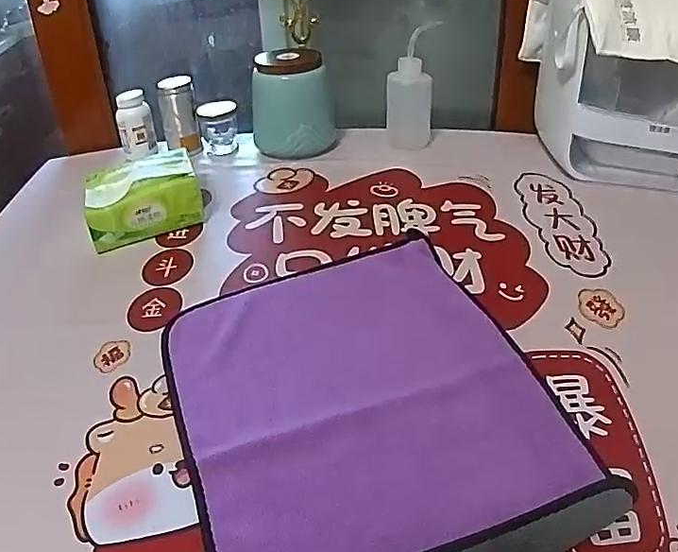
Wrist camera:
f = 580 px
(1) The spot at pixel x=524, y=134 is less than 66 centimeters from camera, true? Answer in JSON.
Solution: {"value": false}
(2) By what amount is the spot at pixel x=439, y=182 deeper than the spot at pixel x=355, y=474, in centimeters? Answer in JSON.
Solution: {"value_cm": 33.8}
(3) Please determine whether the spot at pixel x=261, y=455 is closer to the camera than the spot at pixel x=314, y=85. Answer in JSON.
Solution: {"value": true}
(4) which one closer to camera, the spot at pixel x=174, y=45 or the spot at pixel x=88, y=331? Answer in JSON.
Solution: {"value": "spot at pixel x=88, y=331"}
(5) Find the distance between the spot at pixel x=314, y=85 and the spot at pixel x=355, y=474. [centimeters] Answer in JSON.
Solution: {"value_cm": 52.4}
